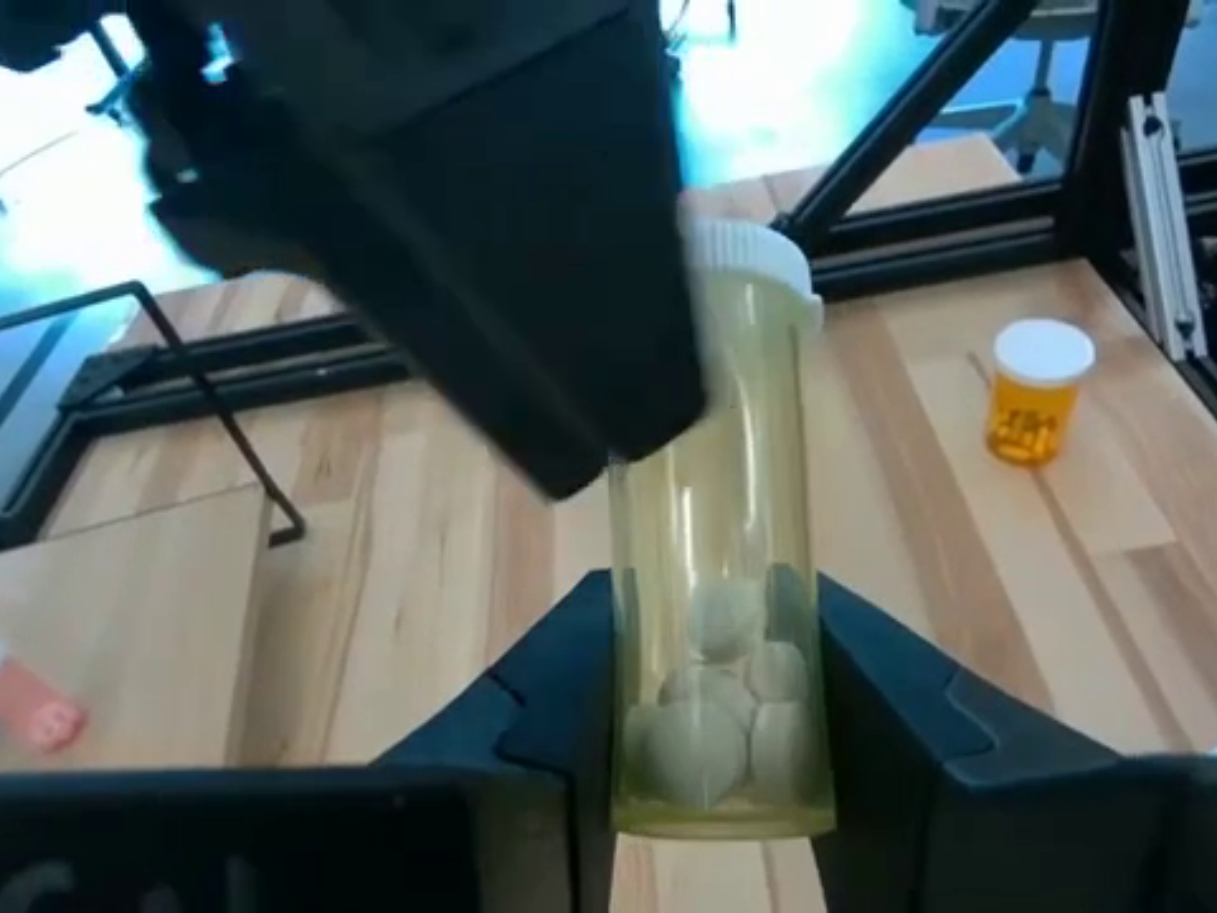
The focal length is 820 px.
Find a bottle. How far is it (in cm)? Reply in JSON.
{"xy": [723, 777], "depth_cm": 7.3}
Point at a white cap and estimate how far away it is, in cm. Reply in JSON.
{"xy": [1045, 353], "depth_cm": 40.1}
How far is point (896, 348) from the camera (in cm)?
51.8
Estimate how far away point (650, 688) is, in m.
0.078
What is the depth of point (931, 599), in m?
0.393
